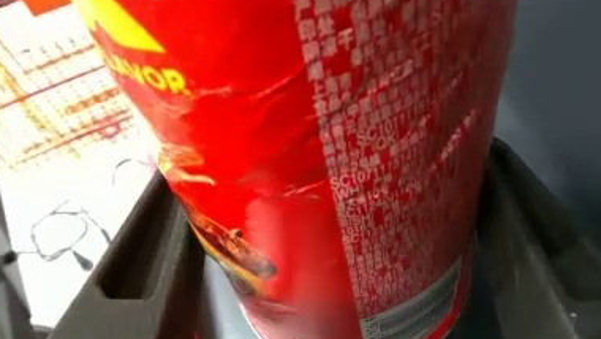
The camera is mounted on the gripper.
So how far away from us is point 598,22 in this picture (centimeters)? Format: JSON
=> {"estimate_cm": 22.4}
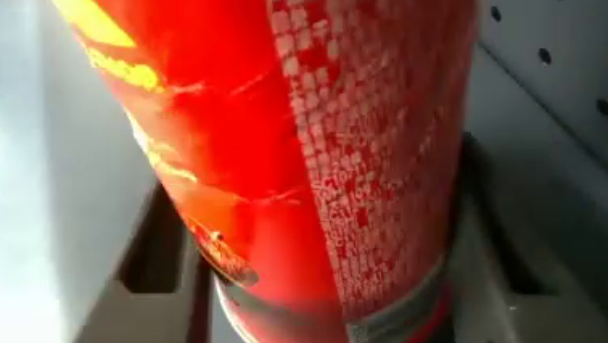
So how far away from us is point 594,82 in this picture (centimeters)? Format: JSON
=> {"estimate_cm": 14.8}
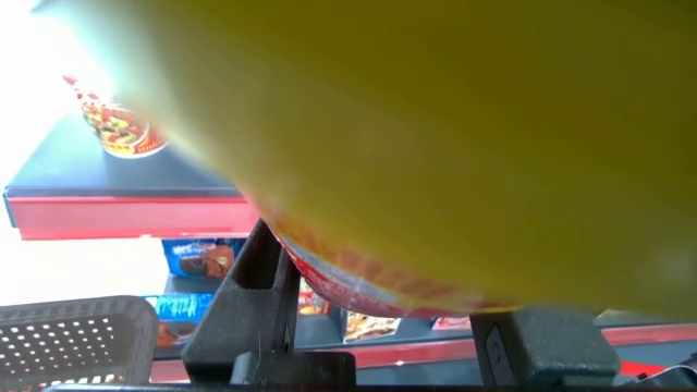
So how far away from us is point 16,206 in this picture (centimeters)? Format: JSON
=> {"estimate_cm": 30.1}
